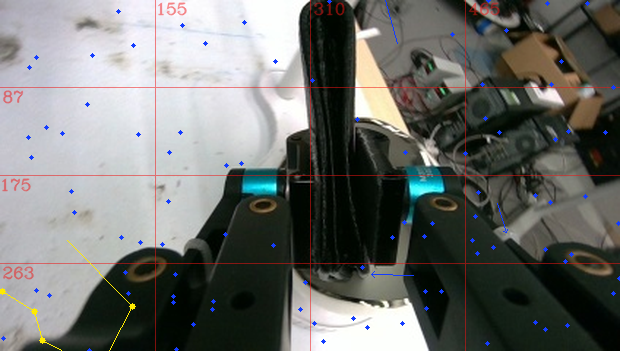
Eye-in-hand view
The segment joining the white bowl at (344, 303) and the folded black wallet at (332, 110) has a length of 0.130 meters.
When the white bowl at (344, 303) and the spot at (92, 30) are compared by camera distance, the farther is the spot at (92, 30).
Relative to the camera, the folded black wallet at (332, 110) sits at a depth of 0.092 meters.
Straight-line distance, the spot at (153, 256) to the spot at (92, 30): 0.301 meters.
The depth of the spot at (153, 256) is 0.063 meters.
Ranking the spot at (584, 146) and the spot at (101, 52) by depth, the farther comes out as the spot at (584, 146).
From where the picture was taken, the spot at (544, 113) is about 1.407 meters away.
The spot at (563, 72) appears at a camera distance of 2.087 meters.
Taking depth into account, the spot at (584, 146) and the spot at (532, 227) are 1.090 meters apart.
